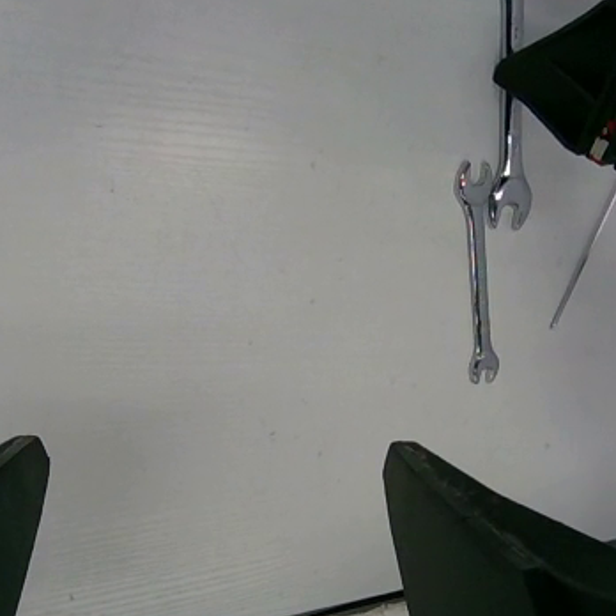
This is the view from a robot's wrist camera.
* **camera-to-wrench at 469,190 distance (centimeters):** 38
* **the wrench at 469,190 horizontal side vs hand:** right
